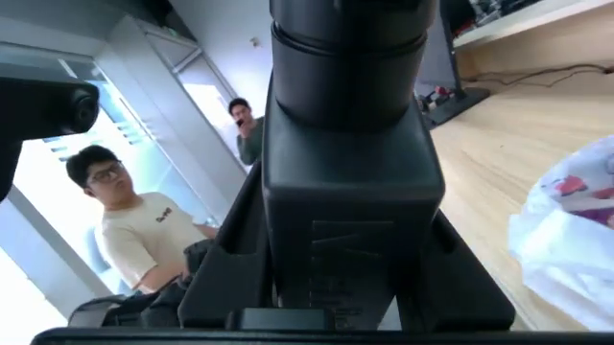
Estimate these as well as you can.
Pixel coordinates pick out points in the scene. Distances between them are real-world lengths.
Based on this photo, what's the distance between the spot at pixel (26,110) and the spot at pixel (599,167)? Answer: About 48.6 cm
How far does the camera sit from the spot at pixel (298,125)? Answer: About 6.9 cm
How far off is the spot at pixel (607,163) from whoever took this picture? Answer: About 33.0 cm
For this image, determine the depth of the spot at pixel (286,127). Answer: About 6.9 cm
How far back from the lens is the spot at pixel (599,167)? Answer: About 32.7 cm
